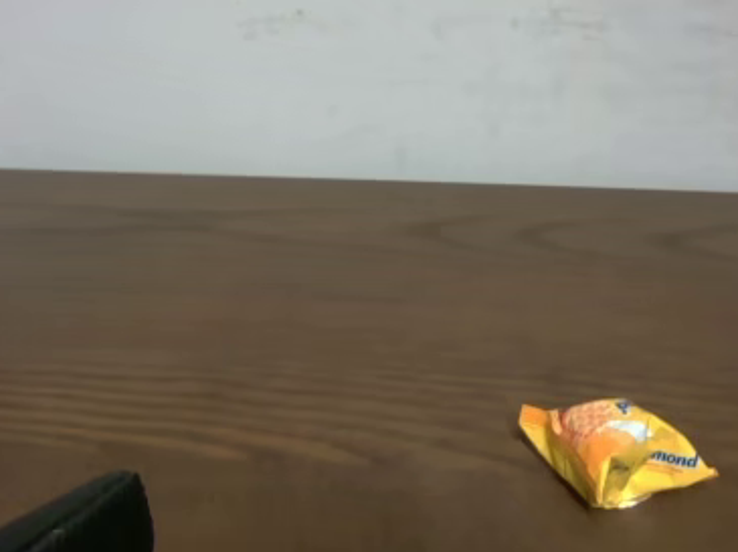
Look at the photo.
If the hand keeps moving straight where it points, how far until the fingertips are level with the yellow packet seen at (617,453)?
15.1cm

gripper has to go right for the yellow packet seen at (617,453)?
yes

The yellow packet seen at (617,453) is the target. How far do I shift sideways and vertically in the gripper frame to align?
right by 7.5cm, down by 12.2cm

